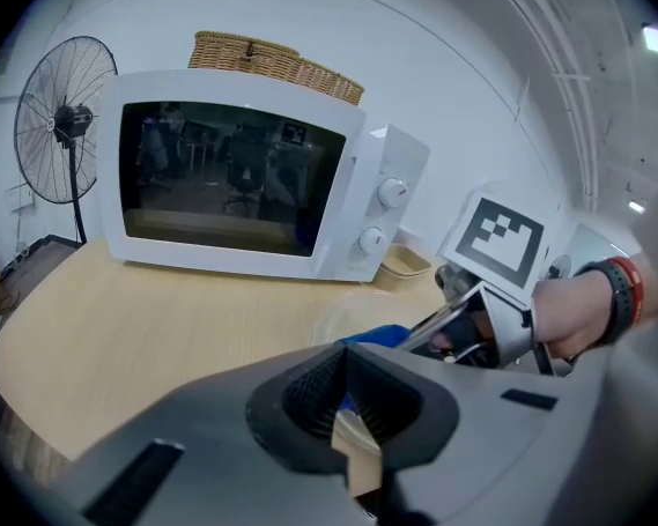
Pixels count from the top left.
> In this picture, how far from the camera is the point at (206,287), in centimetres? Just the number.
21.7
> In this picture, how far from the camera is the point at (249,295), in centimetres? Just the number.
23.2
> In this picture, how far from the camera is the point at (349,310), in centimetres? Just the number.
25.9
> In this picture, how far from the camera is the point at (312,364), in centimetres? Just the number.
7.9
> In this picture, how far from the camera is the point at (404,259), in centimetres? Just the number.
44.2
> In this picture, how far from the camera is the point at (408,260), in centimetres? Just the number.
43.3
